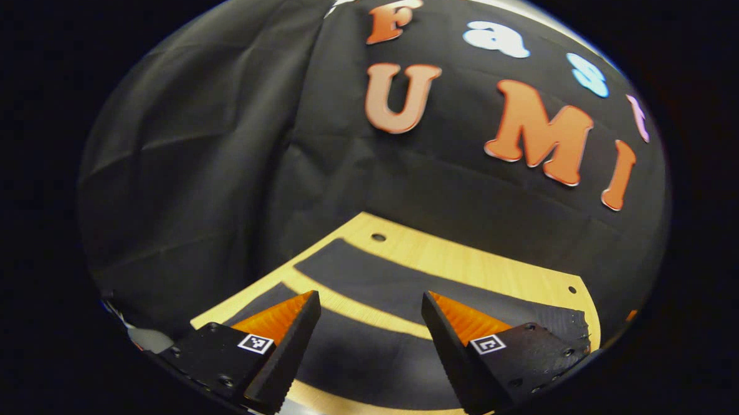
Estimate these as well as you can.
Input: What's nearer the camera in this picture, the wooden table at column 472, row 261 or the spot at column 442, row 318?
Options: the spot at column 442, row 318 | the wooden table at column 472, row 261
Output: the spot at column 442, row 318
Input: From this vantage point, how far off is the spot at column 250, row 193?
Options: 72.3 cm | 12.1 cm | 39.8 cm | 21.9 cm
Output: 72.3 cm
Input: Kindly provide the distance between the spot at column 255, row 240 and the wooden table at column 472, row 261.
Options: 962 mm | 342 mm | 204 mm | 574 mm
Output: 962 mm
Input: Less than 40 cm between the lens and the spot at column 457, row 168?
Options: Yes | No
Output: No
